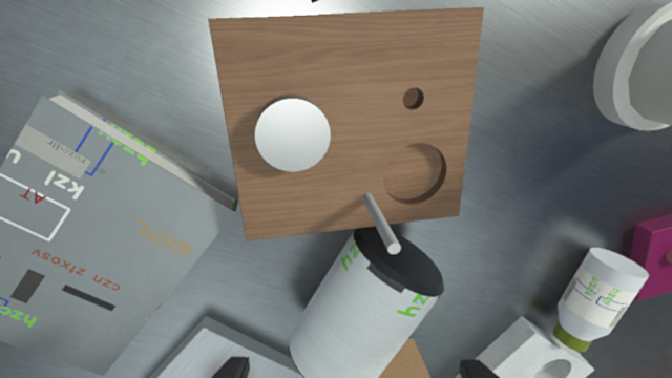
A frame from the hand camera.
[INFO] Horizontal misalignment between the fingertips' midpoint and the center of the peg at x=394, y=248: 3.5 cm
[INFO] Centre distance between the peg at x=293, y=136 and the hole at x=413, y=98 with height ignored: 7.2 cm
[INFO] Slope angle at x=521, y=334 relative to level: 90 deg
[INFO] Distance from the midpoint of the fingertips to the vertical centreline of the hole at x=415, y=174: 6.9 cm
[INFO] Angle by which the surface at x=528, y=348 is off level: 1 deg
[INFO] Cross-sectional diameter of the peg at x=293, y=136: 4.0 cm
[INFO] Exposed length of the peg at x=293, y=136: 1.5 cm
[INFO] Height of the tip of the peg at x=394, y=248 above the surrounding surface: 5.8 cm
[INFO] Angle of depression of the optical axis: 64 deg
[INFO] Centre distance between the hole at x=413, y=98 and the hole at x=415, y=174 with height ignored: 4.8 cm
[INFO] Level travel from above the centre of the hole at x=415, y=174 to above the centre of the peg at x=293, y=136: 8.3 cm
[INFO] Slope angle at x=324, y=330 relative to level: 56 deg
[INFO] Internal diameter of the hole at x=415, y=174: 4.2 cm
